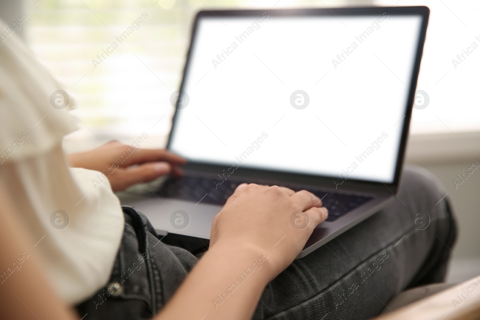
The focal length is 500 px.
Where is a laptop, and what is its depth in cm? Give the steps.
Location: (291, 112)
Opposite edges: (123, 203), (423, 45)
Apparent size = sqrt((423 - 123)**2 + (203 - 45)**2) = 339 px
Physical size ~ 42.2 cm
Depth = focal length * physical size / apparent size = 500 * 42.2 / 339 = 62.2 cm
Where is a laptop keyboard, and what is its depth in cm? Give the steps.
Location: (227, 189)
Opposite edges: (162, 187), (371, 198)
Apparent size = sqrt((371 - 162)**2 + (198 - 187)**2) = 209 px
Physical size ~ 25.2 cm
Depth = focal length * physical size / apparent size = 500 * 25.2 / 209 = 60.3 cm
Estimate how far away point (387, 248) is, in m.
0.531
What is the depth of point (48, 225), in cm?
36.5
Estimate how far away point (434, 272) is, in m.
0.629
